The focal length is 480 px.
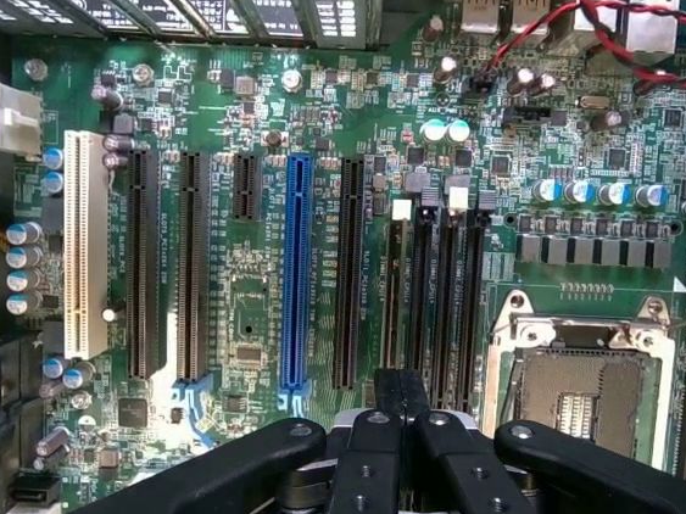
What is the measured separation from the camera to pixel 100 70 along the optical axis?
0.189 meters

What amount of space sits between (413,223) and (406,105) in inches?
1.83

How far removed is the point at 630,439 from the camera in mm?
194

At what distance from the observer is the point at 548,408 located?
19.4 centimetres

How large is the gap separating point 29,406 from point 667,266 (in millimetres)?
256

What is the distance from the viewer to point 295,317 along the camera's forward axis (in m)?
0.187

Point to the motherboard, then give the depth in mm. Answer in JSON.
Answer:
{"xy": [251, 110], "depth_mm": 189}

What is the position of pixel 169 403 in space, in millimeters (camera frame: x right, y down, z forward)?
(-72, 61, 202)

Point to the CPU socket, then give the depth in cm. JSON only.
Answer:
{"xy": [580, 390], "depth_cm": 19.2}

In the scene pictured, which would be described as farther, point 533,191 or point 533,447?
point 533,191

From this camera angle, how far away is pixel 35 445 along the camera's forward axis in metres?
0.200

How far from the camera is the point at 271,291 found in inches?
7.72

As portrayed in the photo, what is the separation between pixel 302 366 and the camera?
0.626ft

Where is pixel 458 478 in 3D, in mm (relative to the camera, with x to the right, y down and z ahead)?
(21, 39, 84)

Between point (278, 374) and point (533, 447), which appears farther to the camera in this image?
point (278, 374)

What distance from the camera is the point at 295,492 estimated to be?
3.89 inches

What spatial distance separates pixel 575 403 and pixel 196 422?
158 mm

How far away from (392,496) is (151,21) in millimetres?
178

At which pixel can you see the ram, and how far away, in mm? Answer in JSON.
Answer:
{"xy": [395, 292], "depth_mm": 190}
